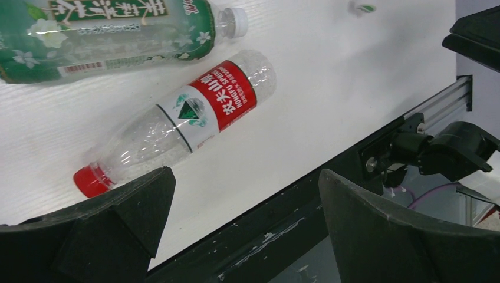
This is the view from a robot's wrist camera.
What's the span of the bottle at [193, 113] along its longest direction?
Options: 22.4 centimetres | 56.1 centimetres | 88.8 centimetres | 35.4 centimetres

22.4 centimetres

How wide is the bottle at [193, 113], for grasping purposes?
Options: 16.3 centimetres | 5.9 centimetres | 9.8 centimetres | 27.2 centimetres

5.9 centimetres

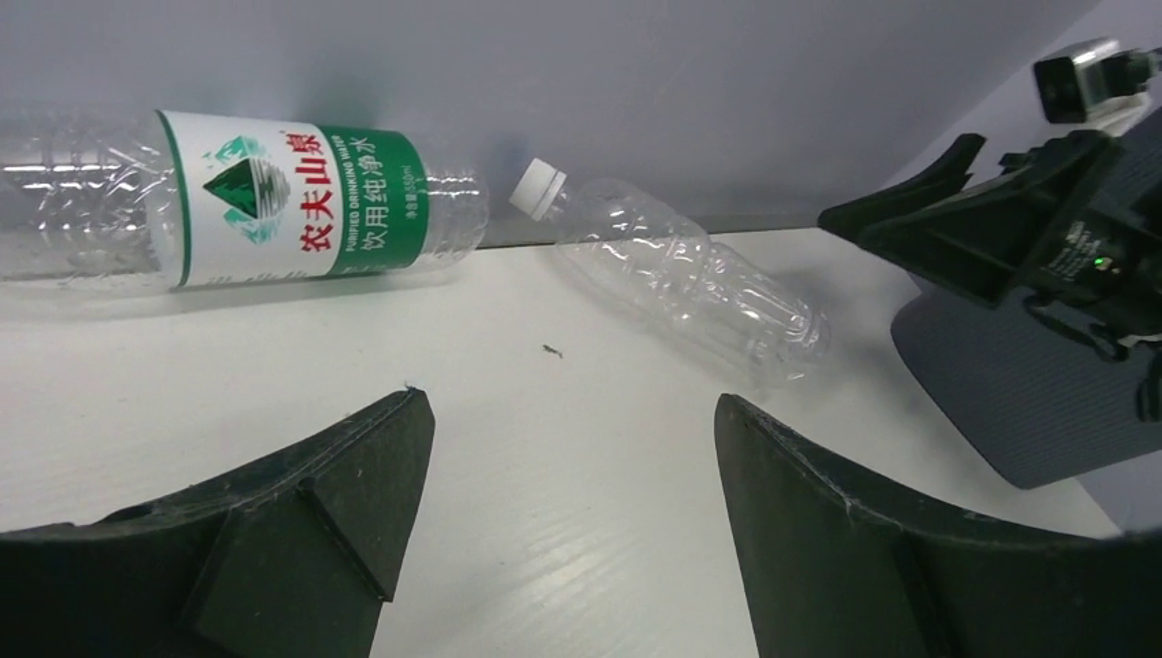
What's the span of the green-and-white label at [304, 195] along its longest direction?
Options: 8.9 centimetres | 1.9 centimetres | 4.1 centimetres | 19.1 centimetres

8.9 centimetres

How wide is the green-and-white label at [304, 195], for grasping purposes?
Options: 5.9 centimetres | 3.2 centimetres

5.9 centimetres

